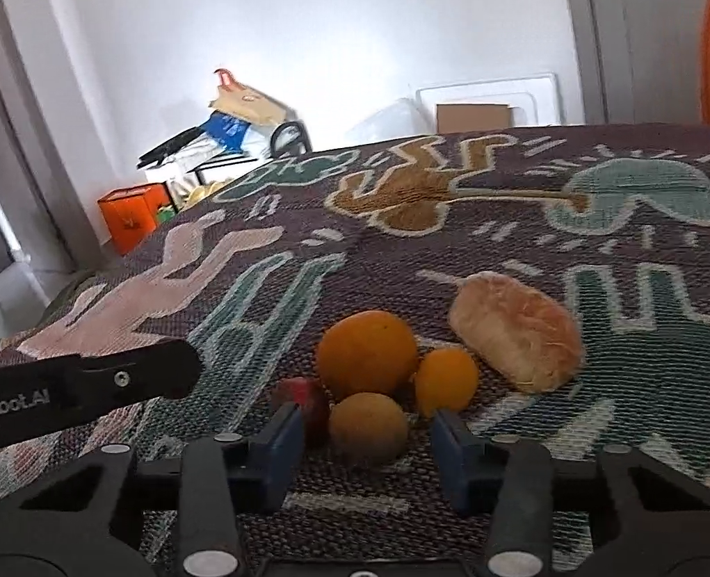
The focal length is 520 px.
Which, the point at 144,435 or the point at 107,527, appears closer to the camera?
the point at 107,527

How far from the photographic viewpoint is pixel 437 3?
1437 mm

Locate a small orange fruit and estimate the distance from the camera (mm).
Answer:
[446, 382], 179 mm

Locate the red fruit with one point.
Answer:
(307,399)

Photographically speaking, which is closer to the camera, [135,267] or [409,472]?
[409,472]

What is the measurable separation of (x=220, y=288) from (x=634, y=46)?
1.484m

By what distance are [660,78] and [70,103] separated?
2.588 metres

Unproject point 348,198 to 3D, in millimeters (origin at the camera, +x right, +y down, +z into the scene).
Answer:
(-5, -66, 376)

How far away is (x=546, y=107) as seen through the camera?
1.463 m

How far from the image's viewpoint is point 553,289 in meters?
0.222

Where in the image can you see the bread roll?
(517, 343)

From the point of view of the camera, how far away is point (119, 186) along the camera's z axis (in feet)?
8.250

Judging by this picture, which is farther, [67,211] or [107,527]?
[67,211]

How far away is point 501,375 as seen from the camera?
0.644 ft

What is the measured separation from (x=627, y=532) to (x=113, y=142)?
2.752 metres

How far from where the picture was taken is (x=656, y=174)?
280mm

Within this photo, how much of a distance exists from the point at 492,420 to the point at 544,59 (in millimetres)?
1532

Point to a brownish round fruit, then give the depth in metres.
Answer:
(369, 428), 0.168 metres

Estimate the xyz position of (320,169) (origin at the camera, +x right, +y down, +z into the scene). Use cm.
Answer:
(-3.1, -10.9, 46.8)

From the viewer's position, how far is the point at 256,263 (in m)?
0.330

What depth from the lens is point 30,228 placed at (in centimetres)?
263.1
